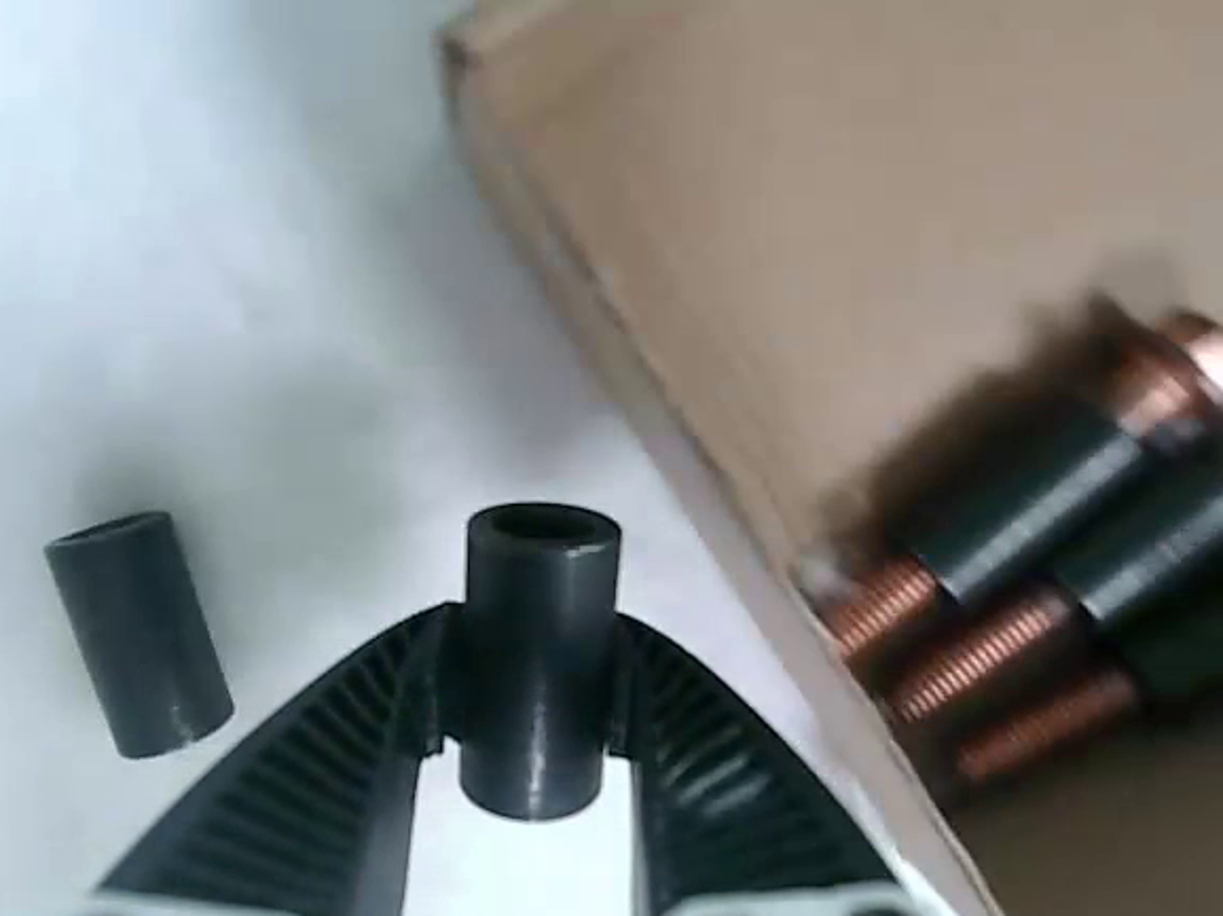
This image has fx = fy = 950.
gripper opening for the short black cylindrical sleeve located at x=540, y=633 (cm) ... 2.0
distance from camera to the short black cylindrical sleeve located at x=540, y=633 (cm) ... 11.8
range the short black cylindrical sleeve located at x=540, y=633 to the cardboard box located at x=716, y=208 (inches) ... 2.8
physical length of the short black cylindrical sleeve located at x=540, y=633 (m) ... 0.042
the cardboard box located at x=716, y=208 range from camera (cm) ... 14.4
